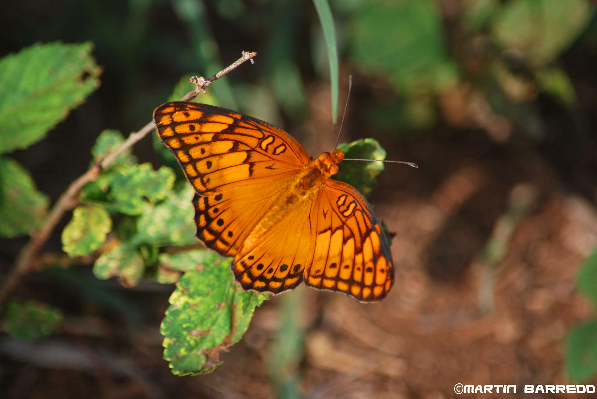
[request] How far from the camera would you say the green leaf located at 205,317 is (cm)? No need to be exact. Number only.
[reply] 13
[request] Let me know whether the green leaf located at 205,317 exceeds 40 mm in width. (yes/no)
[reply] No
